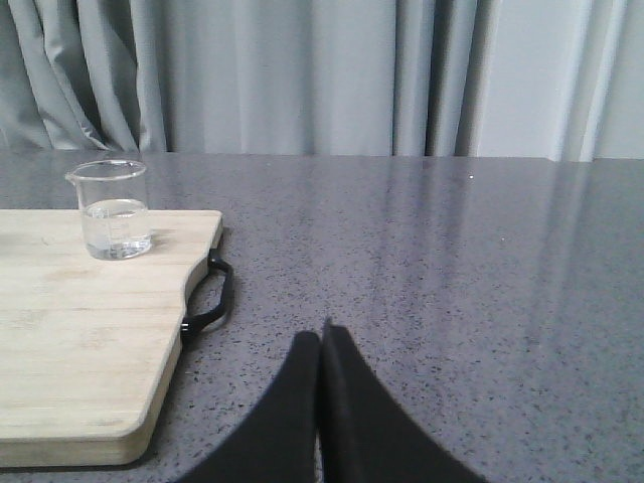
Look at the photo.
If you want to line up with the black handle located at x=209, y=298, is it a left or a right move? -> left
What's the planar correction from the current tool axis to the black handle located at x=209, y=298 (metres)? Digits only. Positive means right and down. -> -0.078, 0.094
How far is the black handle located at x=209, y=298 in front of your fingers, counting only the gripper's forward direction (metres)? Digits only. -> 0.208
